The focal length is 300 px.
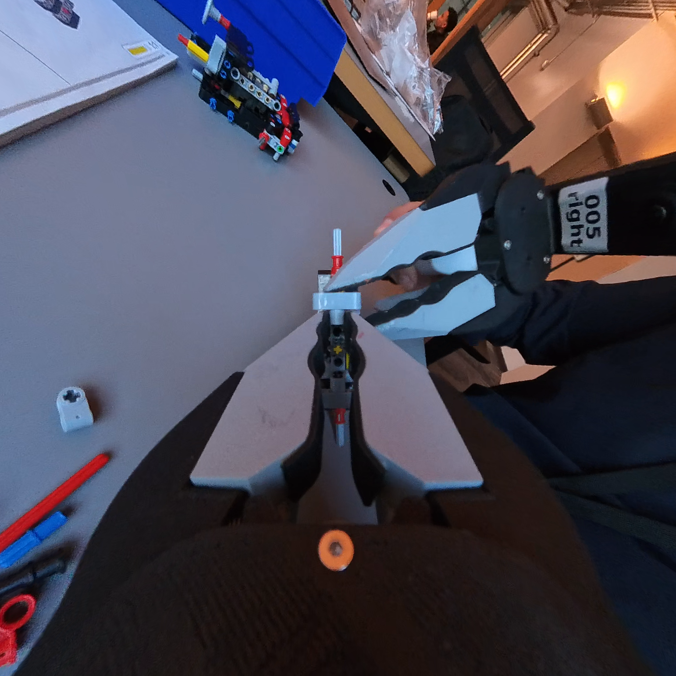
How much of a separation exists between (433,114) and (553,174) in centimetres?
549.5

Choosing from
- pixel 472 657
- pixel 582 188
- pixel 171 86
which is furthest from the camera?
pixel 171 86

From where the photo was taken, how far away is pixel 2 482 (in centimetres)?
9.3

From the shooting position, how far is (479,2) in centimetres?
284.7

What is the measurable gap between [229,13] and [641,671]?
1.560ft

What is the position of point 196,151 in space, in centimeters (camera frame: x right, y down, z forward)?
(-10.9, -14.3, 23.2)

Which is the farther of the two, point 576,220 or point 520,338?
point 520,338

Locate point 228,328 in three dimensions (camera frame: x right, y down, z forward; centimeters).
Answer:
(-6.6, -0.5, 17.7)

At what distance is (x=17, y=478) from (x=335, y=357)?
12.1cm

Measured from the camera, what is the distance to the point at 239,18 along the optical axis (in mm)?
306

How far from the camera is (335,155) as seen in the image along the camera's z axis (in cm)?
43.6

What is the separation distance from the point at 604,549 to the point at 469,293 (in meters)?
0.223

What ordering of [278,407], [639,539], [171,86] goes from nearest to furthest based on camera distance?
[278,407], [639,539], [171,86]

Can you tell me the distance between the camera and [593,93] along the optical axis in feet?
13.492

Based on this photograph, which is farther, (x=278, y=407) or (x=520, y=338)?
(x=520, y=338)

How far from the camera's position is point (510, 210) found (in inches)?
6.89

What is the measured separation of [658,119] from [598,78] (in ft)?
3.081

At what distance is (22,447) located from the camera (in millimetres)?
100

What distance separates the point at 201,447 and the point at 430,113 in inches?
34.65

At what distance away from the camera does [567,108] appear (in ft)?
13.890

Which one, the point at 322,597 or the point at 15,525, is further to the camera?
the point at 15,525

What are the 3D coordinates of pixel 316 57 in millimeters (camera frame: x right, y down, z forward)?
(-24, -312, 339)

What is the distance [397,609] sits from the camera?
0.042 metres
